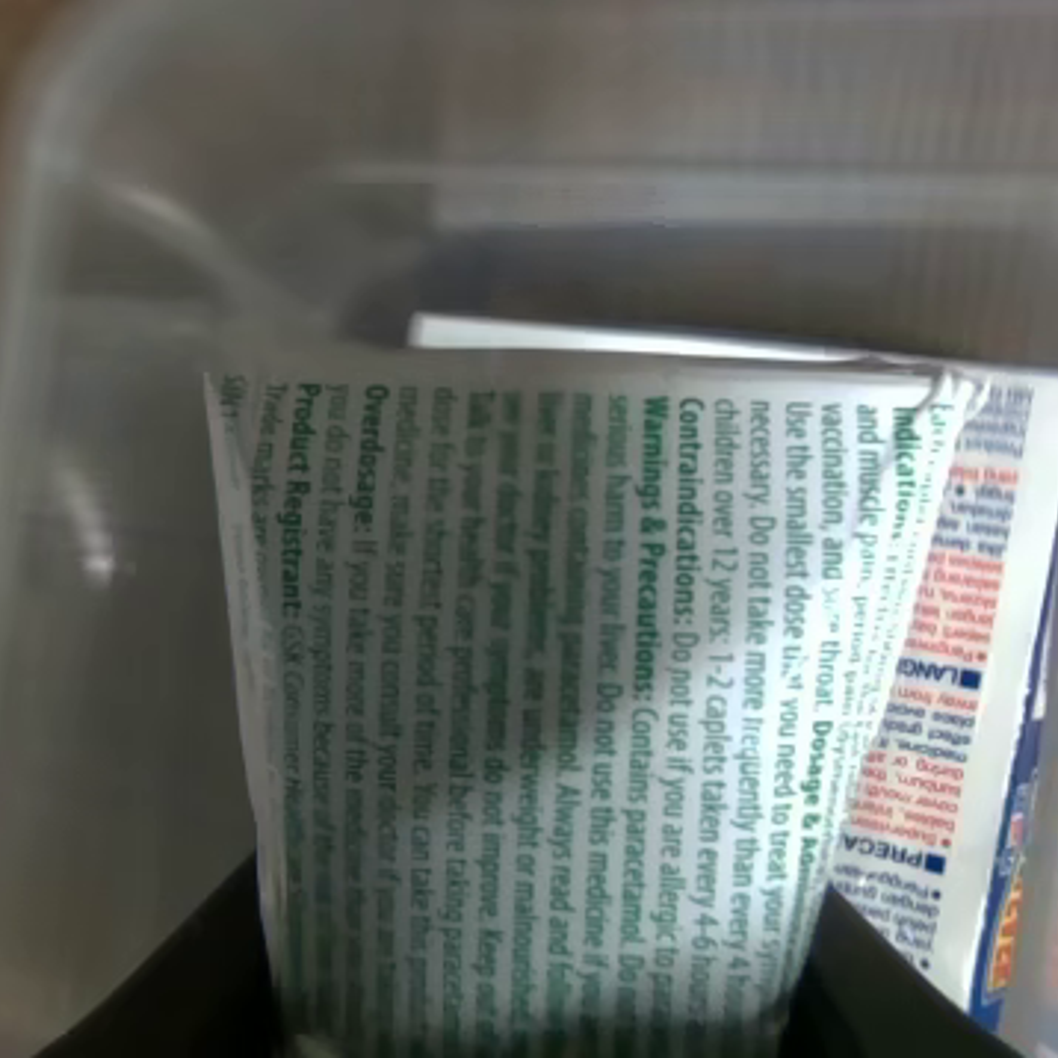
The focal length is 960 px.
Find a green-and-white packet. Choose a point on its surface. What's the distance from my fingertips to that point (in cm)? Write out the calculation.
Where the fingertips would meet: at (489, 867), depth ≈ 9.5 cm
Green-and-white packet: at (571, 574), depth ≈ 6.5 cm
Ahead = object depth − fingertip depth = 6.5 − 9.5 = -3.0 cm
Right of the fingertips ≈ 0.6 cm
Down from the fingertips ≈ -3.1 cm
Distance = √(ahead² + right² + down²) = √((-3.0)² + 0.6² + (-3.1)²) = 4.4 cm
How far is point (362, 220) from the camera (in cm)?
20.7
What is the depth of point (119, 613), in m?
0.22
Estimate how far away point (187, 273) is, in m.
0.22
